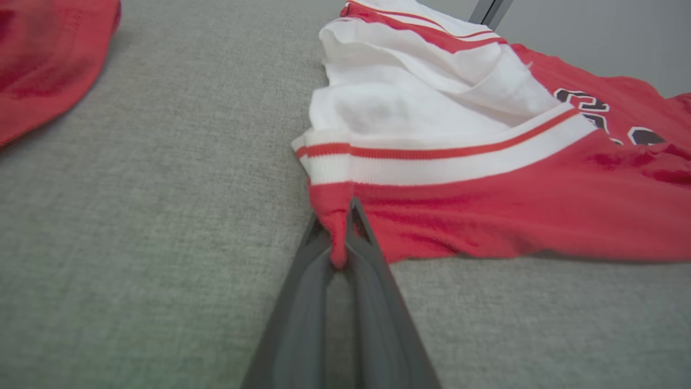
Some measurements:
Prompt: What depth does the camera see the point at (237, 100) at? Tell me briefly.
Response: Looking through the camera, the point at (237, 100) is about 124 mm away.

Prompt: What depth does the camera see the point at (266, 24) at? Tell me briefly.
Response: Looking through the camera, the point at (266, 24) is about 184 mm away.

Prompt: What depth does the camera see the point at (511, 222) at? Tell me briefly.
Response: Looking through the camera, the point at (511, 222) is about 102 mm away.

